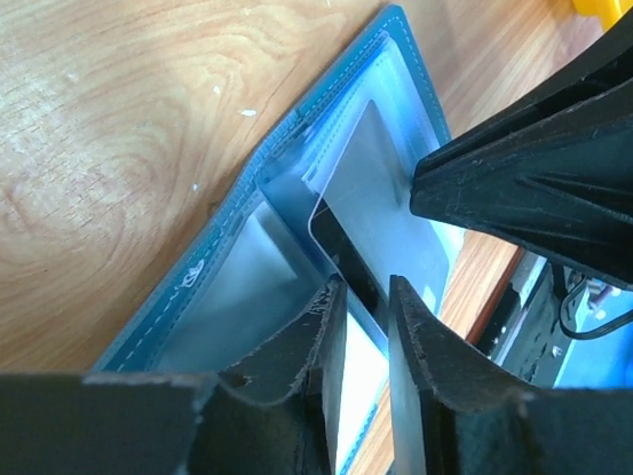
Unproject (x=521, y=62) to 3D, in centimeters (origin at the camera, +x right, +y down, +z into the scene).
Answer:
(10.9, -9.3, 24.9)

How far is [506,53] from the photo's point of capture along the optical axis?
236 mm

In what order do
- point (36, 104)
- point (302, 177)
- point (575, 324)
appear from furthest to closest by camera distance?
1. point (575, 324)
2. point (302, 177)
3. point (36, 104)

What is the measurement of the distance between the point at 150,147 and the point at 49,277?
34 millimetres

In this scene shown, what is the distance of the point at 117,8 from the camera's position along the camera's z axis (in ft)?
0.347

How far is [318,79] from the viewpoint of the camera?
148mm

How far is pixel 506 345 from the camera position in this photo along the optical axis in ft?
0.954

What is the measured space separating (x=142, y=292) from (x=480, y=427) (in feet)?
0.312

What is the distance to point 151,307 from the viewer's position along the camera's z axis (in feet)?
0.386

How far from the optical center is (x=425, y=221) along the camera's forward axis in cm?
17.9

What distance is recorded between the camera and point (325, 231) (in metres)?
0.141

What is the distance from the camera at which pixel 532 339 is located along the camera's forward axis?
0.320 metres

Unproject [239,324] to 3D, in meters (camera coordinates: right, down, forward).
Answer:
(-0.019, 0.023, 0.132)

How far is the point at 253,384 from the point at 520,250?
0.892 feet

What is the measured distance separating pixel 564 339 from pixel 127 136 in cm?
35.8

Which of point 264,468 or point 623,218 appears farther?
point 623,218

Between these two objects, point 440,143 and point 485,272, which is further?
point 485,272

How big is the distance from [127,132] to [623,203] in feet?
0.435

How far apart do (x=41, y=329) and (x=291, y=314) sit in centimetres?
6.2

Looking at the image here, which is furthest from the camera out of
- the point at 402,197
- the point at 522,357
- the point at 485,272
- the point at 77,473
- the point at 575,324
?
the point at 575,324

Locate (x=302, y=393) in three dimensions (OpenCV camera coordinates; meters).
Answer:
(-0.002, 0.021, 0.068)

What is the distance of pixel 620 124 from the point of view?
11.7cm

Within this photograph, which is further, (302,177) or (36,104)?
(302,177)
